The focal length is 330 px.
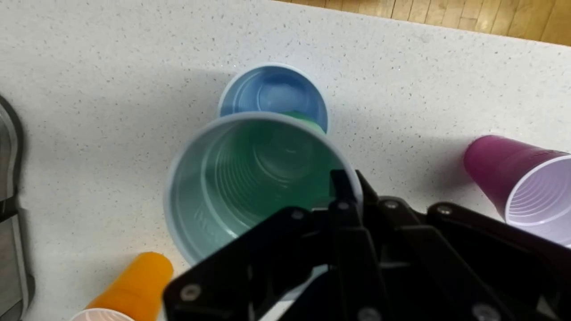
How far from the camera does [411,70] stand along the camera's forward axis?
1.199 ft

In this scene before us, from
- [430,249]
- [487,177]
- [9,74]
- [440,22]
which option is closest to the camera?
[430,249]

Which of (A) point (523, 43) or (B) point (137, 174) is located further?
(B) point (137, 174)

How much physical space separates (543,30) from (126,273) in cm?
139.2

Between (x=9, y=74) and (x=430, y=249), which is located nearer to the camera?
(x=430, y=249)

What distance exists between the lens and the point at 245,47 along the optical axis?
362mm

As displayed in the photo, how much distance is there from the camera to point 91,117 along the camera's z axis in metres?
0.393

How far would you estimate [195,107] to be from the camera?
385 mm

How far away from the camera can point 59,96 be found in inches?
15.16

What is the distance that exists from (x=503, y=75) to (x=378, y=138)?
5.94 inches

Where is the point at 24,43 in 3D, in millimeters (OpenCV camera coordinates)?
(-295, -131, 367)

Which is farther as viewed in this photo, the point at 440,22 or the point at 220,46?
the point at 440,22

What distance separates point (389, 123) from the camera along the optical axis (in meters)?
0.385

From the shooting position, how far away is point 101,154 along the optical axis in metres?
0.408

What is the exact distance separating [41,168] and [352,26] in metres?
0.416

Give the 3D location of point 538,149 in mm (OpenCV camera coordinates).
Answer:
(239, -11, 313)

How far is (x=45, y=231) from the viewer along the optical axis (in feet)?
1.457

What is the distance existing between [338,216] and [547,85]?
380 millimetres

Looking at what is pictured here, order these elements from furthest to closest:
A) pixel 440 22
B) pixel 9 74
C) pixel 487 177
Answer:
pixel 440 22 > pixel 9 74 > pixel 487 177

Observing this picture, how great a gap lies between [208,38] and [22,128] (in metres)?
0.257

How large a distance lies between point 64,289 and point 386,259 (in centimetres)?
53.1

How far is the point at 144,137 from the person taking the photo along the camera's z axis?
0.399 m

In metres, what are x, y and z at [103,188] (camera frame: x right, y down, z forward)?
(-0.238, 0.037, 0.422)
